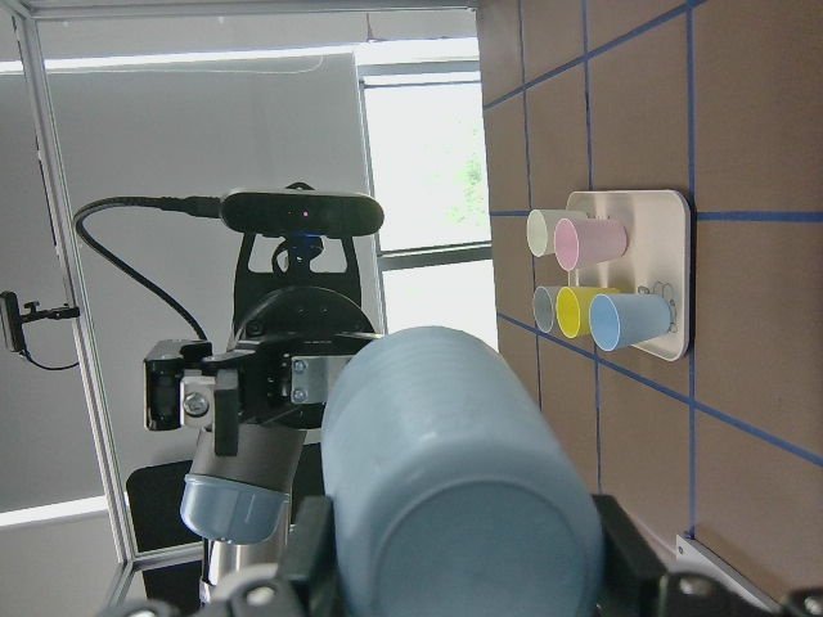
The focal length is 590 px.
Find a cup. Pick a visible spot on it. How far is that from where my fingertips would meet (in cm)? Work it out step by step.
Where the fingertips would meet: pixel (459, 528), depth: about 16.0 cm
Cup: pixel (593, 241), depth: about 83.9 cm
Forward = object depth - fingertip depth = 83.9 - 16.0 = 67.9 cm
Right of the fingertips: about 23.5 cm
Down from the fingertips: about -15.0 cm
Distance = sqrt(forward^2 + right^2 + down^2) = sqrt(67.9^2 + 23.5^2 + (-15.0)^2) = 73.4 cm
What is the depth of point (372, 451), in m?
0.14
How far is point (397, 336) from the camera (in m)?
0.19
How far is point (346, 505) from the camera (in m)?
0.13
